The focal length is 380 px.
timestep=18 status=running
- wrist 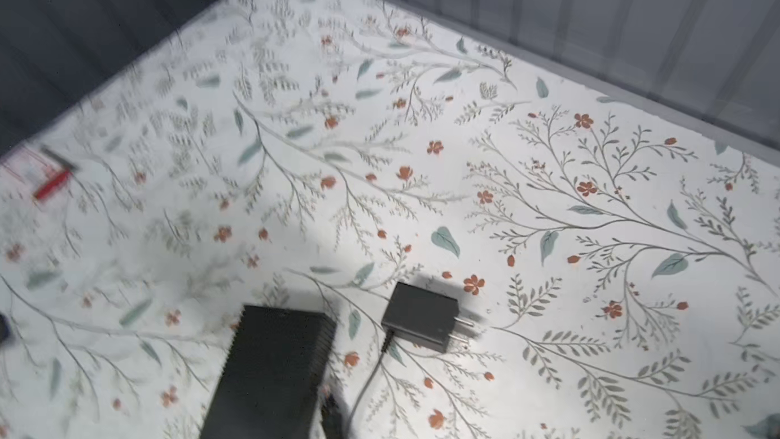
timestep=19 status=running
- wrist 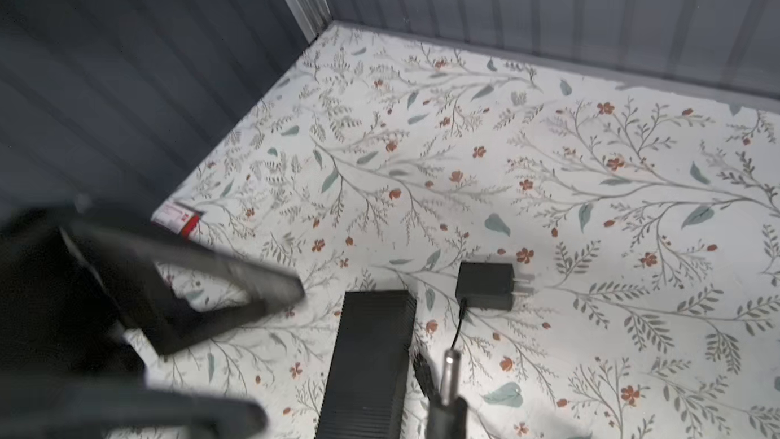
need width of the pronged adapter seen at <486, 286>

5 centimeters

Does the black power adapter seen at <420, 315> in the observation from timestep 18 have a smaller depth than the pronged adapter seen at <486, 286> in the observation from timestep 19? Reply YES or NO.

YES

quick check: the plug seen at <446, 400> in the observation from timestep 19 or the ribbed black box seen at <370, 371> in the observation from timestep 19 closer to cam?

the plug

